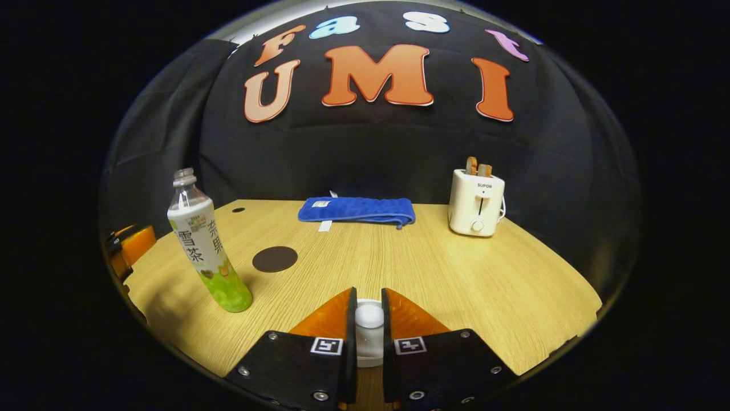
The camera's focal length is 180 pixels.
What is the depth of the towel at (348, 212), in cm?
57.4
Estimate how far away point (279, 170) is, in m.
0.68
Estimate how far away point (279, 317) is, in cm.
19.2
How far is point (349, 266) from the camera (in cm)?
33.0
